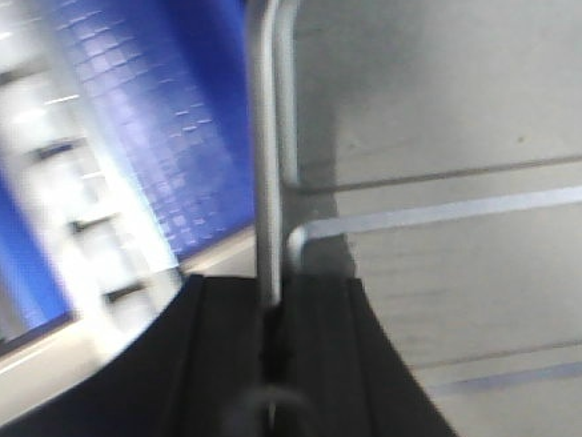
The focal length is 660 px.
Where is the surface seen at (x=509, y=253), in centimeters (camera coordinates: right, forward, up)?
(4.7, 14.5, -0.7)

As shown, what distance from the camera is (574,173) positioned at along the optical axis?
13.9 centimetres

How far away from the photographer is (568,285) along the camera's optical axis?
5.89 inches

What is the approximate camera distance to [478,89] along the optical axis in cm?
12.7

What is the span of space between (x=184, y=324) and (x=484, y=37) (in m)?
0.076

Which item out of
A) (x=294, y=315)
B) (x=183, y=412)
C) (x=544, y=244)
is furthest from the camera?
(x=544, y=244)

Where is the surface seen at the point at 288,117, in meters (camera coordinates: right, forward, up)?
(0.000, 0.119, 0.018)

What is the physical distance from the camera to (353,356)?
89 mm

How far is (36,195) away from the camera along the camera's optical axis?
0.270 metres

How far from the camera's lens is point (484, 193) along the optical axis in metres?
0.136

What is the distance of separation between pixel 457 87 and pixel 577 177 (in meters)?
0.035

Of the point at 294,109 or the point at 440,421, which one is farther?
the point at 294,109

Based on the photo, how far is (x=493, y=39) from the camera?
0.403 ft

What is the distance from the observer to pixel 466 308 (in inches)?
5.91

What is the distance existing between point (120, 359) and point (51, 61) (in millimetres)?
215

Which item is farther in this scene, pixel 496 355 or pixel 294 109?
pixel 496 355

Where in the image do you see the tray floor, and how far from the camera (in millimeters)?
(488,131), 131 millimeters

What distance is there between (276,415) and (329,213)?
0.158 ft
